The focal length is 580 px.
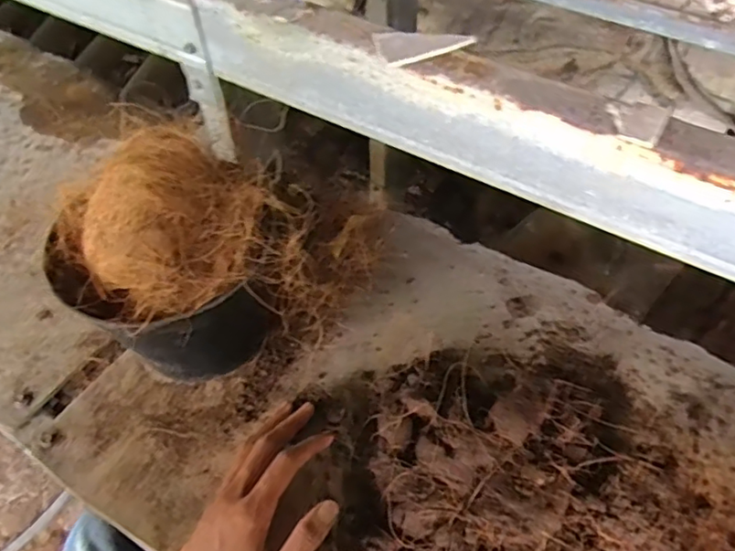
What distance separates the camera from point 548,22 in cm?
82.7

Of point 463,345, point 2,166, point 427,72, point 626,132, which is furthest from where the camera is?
point 2,166

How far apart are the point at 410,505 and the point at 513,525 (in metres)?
0.074

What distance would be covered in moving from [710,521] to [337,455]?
0.945 feet

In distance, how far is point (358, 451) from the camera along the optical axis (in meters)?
0.466

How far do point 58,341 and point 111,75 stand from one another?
3.160 feet

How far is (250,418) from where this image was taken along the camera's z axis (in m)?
0.497

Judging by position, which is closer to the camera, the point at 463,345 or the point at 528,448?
the point at 528,448

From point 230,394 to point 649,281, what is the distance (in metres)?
0.599

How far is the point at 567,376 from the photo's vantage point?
505 millimetres

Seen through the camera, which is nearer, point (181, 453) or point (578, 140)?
point (578, 140)

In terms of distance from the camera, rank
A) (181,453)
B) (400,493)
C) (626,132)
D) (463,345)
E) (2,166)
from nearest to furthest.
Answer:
(626,132), (400,493), (181,453), (463,345), (2,166)

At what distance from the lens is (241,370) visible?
521 mm

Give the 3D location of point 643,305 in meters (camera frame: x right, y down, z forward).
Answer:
(0.382, 0.042, 0.806)

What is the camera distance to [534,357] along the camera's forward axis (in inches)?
20.56

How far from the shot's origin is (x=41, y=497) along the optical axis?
42.28 inches

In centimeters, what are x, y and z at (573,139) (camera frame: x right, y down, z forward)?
(12.6, -8.3, 35.6)

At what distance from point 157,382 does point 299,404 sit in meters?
0.142

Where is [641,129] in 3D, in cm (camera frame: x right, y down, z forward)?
(15.7, -8.4, 33.4)

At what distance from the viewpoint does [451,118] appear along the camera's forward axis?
1.304 feet

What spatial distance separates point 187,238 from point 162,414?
18.1 centimetres

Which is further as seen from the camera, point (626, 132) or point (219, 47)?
point (219, 47)

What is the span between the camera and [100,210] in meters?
0.392
